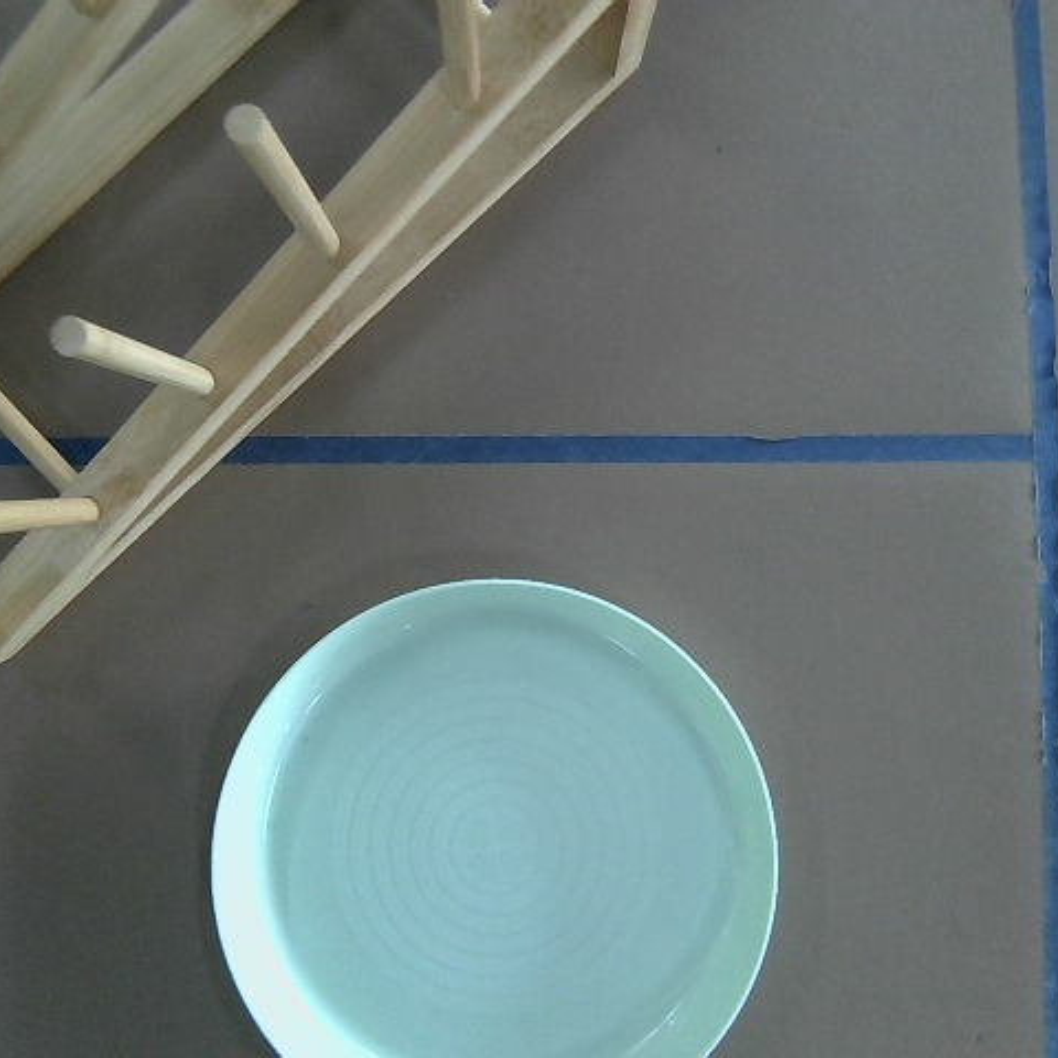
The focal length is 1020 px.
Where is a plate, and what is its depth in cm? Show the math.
Position in the image: (492, 838)
Endpoints: (217, 818), (772, 818)
Apparent span = 772 - 217 = 555 px
True span ≈ 18.7 cm
Depth = focal length * true span / apparent span = 1020 * 18.7 / 555 = 34.4 cm
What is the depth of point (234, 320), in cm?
30.1
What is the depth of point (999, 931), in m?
0.36
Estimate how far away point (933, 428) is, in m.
0.36
